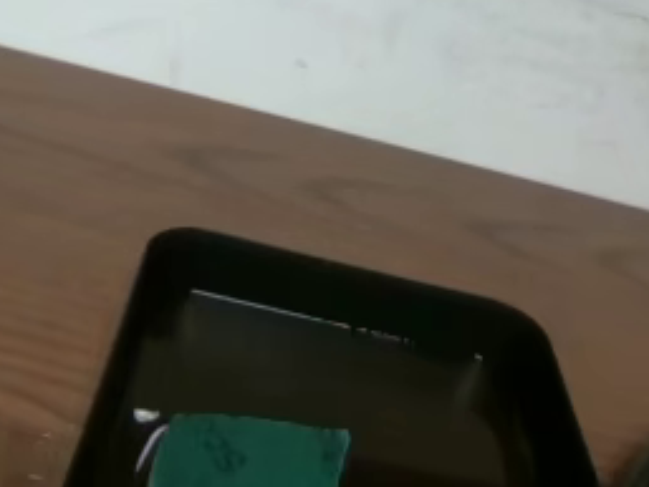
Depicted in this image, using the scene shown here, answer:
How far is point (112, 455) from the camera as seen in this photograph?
297 millimetres

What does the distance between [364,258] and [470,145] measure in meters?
0.193

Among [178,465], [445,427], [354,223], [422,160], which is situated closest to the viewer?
[178,465]

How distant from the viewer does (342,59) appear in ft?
1.908

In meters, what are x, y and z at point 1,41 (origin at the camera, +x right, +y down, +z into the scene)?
(-0.227, -0.142, 0.566)

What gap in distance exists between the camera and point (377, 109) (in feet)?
1.981

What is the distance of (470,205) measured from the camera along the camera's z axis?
1.874 feet

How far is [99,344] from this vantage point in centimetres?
35.4

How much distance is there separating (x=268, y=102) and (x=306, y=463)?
1.176 ft

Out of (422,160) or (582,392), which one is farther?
(422,160)

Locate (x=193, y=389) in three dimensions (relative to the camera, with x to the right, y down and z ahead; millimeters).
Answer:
(-55, 61, 339)

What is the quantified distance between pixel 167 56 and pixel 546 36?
26.7cm

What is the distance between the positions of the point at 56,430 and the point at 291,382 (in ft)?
0.333

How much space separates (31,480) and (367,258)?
0.778ft

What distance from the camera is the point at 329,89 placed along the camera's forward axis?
594mm

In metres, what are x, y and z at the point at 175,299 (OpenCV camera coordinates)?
(-0.068, 0.025, 0.371)

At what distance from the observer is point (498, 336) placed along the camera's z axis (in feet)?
1.273

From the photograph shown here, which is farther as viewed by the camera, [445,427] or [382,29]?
[382,29]

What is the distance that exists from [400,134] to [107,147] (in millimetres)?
223

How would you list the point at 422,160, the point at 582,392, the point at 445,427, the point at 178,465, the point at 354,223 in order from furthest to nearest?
the point at 422,160 → the point at 354,223 → the point at 582,392 → the point at 445,427 → the point at 178,465

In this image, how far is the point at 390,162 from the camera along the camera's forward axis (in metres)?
0.590

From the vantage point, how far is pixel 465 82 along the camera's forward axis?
0.595 m

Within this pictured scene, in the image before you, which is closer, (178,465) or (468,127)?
(178,465)
